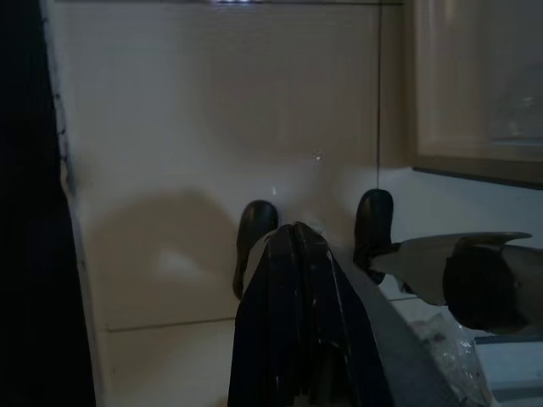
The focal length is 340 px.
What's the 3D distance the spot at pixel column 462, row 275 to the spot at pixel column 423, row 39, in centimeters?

39.6 centimeters

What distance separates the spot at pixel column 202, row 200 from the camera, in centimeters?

64.1 centimeters

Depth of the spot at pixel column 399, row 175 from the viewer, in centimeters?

66.6 centimeters

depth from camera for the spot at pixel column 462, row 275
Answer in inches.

14.3 inches

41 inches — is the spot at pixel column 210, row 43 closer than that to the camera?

yes

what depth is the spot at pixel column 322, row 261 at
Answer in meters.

0.083 meters

